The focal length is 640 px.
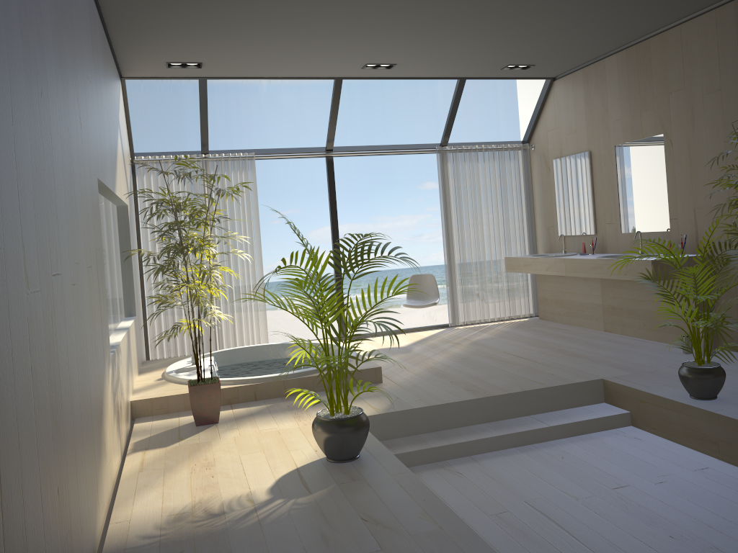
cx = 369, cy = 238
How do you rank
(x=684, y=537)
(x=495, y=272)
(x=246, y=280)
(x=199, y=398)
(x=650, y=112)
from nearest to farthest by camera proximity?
(x=684, y=537), (x=199, y=398), (x=650, y=112), (x=246, y=280), (x=495, y=272)

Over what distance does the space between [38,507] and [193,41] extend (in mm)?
4066

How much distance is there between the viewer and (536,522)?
118 inches

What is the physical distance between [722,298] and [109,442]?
4631mm

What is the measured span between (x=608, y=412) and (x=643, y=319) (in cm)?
184

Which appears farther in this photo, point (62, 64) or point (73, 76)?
point (73, 76)

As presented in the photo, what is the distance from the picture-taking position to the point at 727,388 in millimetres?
4056

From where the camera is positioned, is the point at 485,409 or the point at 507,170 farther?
the point at 507,170

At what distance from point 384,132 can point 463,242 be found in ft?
35.0

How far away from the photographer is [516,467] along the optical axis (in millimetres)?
3689

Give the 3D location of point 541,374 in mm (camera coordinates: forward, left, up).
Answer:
(4793, -1297, -1027)

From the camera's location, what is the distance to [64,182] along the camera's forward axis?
7.80 feet

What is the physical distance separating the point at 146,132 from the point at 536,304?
1175 centimetres

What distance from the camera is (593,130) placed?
656 cm

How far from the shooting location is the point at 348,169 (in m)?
17.5

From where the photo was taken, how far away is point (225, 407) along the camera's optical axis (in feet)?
14.8

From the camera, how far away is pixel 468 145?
7.42 meters

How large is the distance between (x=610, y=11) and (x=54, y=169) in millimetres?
4385

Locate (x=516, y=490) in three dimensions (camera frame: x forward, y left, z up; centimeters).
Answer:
(337, -78, -133)

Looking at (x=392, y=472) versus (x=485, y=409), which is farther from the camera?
(x=485, y=409)

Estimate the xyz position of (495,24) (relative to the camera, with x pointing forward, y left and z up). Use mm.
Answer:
(5126, -1016, 1716)

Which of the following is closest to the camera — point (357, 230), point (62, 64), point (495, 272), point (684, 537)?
point (62, 64)

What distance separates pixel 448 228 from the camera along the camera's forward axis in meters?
7.38
